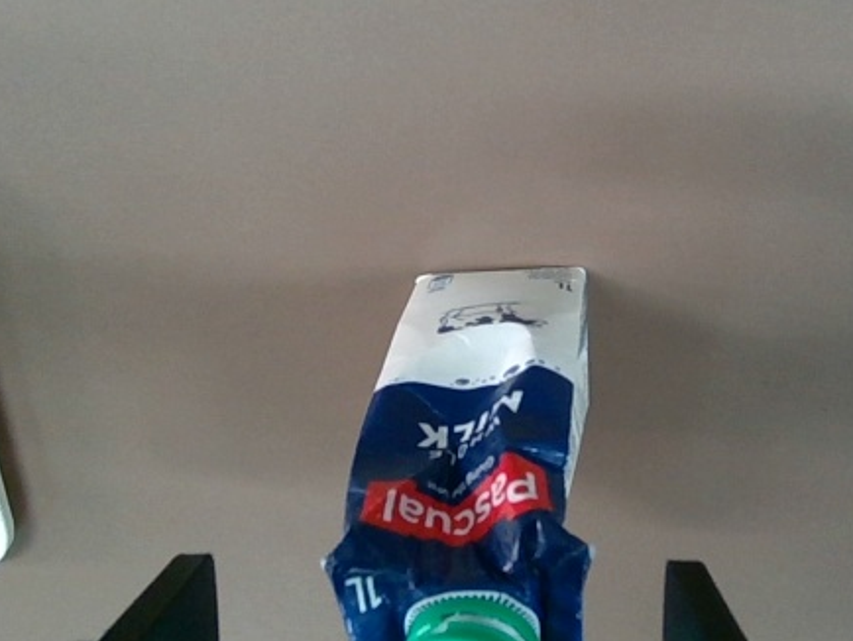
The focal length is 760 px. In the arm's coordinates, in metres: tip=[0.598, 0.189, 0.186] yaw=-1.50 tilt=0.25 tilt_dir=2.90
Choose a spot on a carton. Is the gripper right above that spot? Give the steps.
Carton: pixel (476, 478)
Spot straight below the gripper: (465, 486)
Gap right in the picture ≈ 0.003 m
Gap up in the picture ≈ 0.002 m
Picture right, in the arm's axes = (cos(yaw), sin(yaw)) = (cos(-1.50), sin(-1.50)) = (0.071, -0.997)
Picture up, in the arm's axes = (-sin(yaw), cos(yaw)) = (0.997, 0.071)
Move = gap right × picture right + gap up × picture up = 0.003 × (0.071, -0.997) + 0.002 × (0.997, 0.071) = (0.002, -0.003) m
Goal = tip + move = (0.598, 0.189) + (0.002, -0.003) = (0.600, 0.186) m
Distance to move = √(0.002² + (-0.003)²) = 0.004 m
Lined up (within 0.02 m)? 0.004 < 0.02, so yes
